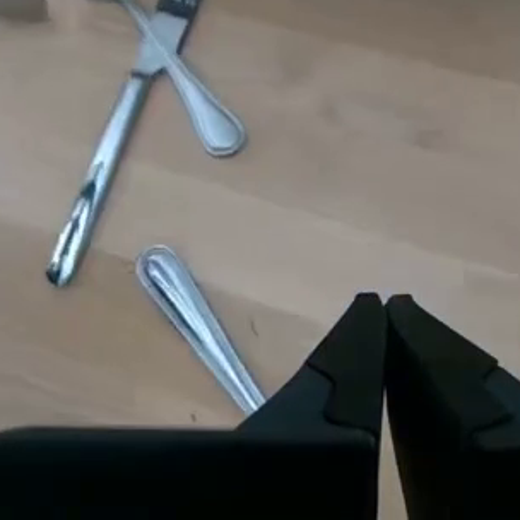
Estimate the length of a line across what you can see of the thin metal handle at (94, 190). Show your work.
Real size ≈ 11.3 cm
Endpoints: (55, 284), (143, 75)
Apparent size = sqrt((143 - 55)^2 + (284 - 75)^2) = 227 px
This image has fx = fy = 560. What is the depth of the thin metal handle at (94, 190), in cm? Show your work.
Distance from the camera = focal length * real size / apparent size = 560 * 11.3 / 227 = 27.9 cm
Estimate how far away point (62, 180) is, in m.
0.272
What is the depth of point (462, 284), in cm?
23.8
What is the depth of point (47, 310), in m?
0.250
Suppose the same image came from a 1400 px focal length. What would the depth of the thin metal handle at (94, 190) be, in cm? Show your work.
Distance from the camera = focal length * real size / apparent size = 1400 * 11.3 / 227 = 69.7 cm
